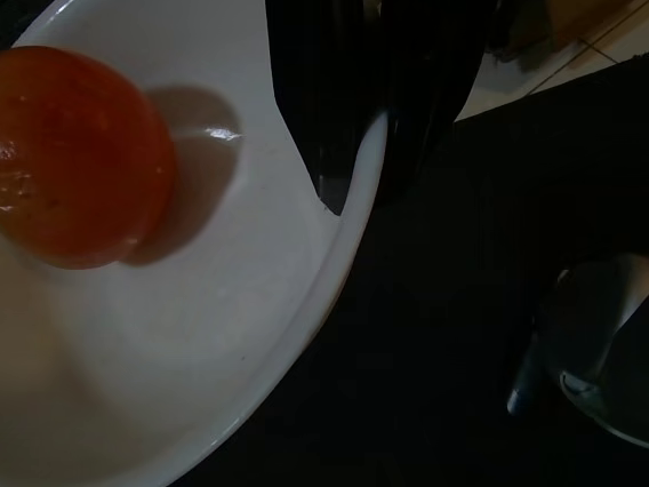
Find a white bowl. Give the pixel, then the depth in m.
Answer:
[184, 366], 0.130 m

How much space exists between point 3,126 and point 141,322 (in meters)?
0.066

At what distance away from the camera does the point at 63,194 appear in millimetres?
115

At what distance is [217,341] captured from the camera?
12.9cm

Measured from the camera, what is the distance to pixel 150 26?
15.0cm

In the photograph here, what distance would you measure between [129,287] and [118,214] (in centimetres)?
3.4

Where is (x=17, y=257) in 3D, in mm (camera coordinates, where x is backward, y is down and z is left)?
(-157, 5, 107)

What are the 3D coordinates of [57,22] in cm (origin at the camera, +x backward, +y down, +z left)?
(-14.7, -7.1, 8.5)

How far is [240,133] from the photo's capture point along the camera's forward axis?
0.485 ft

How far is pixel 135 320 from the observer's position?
14.4 cm

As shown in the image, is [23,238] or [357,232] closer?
[357,232]

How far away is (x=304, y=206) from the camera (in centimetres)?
12.5

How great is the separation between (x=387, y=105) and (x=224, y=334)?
0.083m

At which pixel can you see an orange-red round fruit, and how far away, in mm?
(63, 156), 114 mm

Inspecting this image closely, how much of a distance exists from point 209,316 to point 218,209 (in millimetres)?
34

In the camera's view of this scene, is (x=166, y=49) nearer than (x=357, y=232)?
No

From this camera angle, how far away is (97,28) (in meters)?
0.150

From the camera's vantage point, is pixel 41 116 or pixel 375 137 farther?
pixel 41 116

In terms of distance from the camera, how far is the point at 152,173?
131 millimetres
